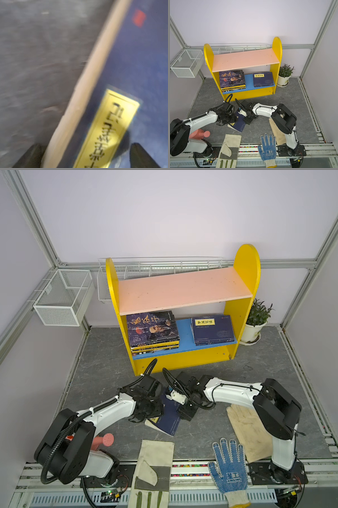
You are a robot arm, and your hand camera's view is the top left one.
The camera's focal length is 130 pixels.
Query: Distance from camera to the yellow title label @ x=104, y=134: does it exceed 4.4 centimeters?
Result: yep
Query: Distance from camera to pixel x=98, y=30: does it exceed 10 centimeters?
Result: nope
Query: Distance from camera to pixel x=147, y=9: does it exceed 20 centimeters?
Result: nope
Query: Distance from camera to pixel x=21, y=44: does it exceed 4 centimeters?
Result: yep
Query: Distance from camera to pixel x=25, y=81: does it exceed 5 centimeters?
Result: yep
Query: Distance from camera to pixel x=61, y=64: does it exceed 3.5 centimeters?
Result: yep
